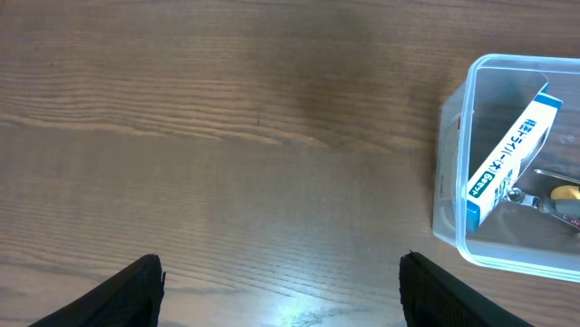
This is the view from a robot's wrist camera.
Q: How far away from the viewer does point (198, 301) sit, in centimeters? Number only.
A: 35.7
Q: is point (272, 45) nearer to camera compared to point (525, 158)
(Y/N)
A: N.
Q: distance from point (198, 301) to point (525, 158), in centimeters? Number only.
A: 38.9
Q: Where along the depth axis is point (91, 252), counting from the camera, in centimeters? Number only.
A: 38.0
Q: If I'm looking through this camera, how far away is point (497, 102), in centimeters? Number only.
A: 34.5
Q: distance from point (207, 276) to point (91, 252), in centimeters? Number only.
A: 15.9
